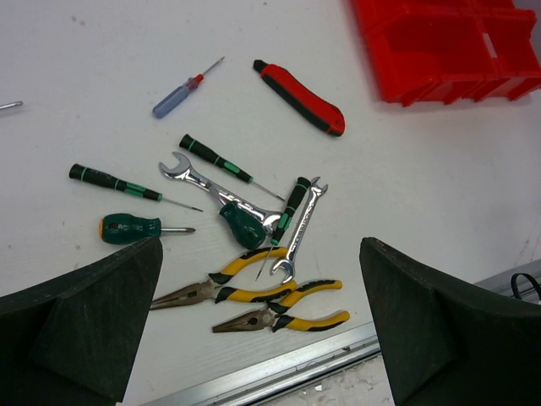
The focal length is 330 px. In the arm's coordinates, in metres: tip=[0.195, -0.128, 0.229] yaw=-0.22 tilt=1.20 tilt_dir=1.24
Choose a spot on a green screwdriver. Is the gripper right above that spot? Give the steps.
Green screwdriver: at (121, 227)
Going straight down, the gripper lands at: (211, 281)
Gap right in the picture ≈ -0.096 m
Gap up in the picture ≈ 0.051 m
Picture right, in the arm's axes = (cos(yaw), sin(yaw)) = (cos(-0.22), sin(-0.22)) = (0.976, -0.218)
Picture up, in the arm's axes = (-sin(yaw), cos(yaw)) = (0.218, 0.976)
Move = gap right × picture right + gap up × picture up = -0.096 × (0.976, -0.218) + 0.051 × (0.218, 0.976) = (-0.083, 0.071) m
Goal = tip + move = (0.195, -0.128) + (-0.083, 0.071) = (0.112, -0.057) m
Distance to move = √((-0.083)² + 0.071²) = 0.109 m
Lined up (within 0.02 m)? 0.109 ≥ 0.02, so no
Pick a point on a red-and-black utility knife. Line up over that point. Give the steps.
Red-and-black utility knife: at (325, 116)
Going straight down, the gripper lands at: (211, 281)
Gap right in the picture ≈ 0.143 m
Gap up in the picture ≈ 0.225 m
Picture right, in the arm's axes = (cos(yaw), sin(yaw)) = (cos(-0.22), sin(-0.22)) = (0.976, -0.218)
Picture up, in the arm's axes = (-sin(yaw), cos(yaw)) = (0.218, 0.976)
Move = gap right × picture right + gap up × picture up = 0.143 × (0.976, -0.218) + 0.225 × (0.218, 0.976) = (0.189, 0.188) m
Goal = tip + move = (0.195, -0.128) + (0.189, 0.188) = (0.384, 0.060) m
Distance to move = √(0.189² + 0.188²) = 0.267 m
Lined up before the move (within 0.02 m)? 0.267 ≥ 0.02, so no
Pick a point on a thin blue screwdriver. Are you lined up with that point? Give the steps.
Thin blue screwdriver: at (164, 107)
Going straight down, the gripper lands at: (211, 281)
Gap right in the picture ≈ -0.068 m
Gap up in the picture ≈ 0.209 m
Picture right, in the arm's axes = (cos(yaw), sin(yaw)) = (cos(-0.22), sin(-0.22)) = (0.976, -0.218)
Picture up, in the arm's axes = (-sin(yaw), cos(yaw)) = (0.218, 0.976)
Move = gap right × picture right + gap up × picture up = -0.068 × (0.976, -0.218) + 0.209 × (0.218, 0.976) = (-0.021, 0.219) m
Goal = tip + move = (0.195, -0.128) + (-0.021, 0.219) = (0.174, 0.091) m
Distance to move = √((-0.021)² + 0.219²) = 0.220 m
Lined up (within 0.02 m)? 0.220 ≥ 0.02, so no
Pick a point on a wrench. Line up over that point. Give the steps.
Wrench: at (286, 262)
Going straight down, the gripper lands at: (211, 281)
Gap right in the picture ≈ 0.089 m
Gap up in the picture ≈ 0.025 m
Picture right, in the arm's axes = (cos(yaw), sin(yaw)) = (cos(-0.22), sin(-0.22)) = (0.976, -0.218)
Picture up, in the arm's axes = (-sin(yaw), cos(yaw)) = (0.218, 0.976)
Move = gap right × picture right + gap up × picture up = 0.089 × (0.976, -0.218) + 0.025 × (0.218, 0.976) = (0.092, 0.005) m
Goal = tip + move = (0.195, -0.128) + (0.092, 0.005) = (0.287, -0.123) m
Distance to move = √(0.092² + 0.005²) = 0.092 m
Lined up before the move (within 0.02 m)? 0.092 ≥ 0.02, so no
